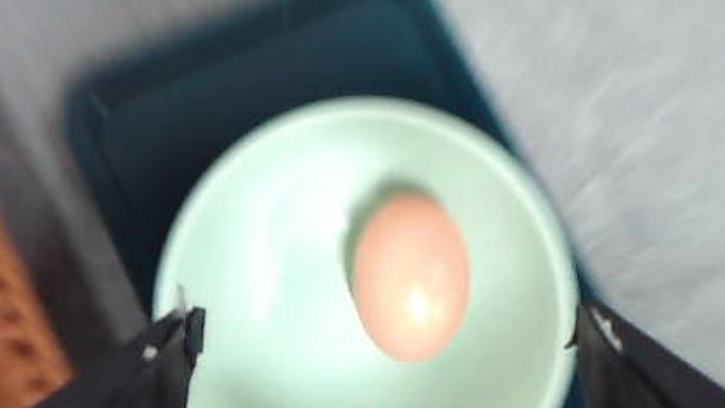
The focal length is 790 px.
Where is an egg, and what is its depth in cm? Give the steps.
Location: (410, 268)
Endpoints: (410, 193), (410, 360)
Size in pixels = 360 - 193 = 167 px
Real size ~ 6.4 cm
Distance = focal length * real size / size in pixels = 790 * 6.4 / 167 = 30.3 cm
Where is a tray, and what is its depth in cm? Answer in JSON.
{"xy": [158, 111], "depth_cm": 32.4}
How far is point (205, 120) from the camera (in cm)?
32.6
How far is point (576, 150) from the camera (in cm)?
35.0
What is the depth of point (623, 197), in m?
0.347
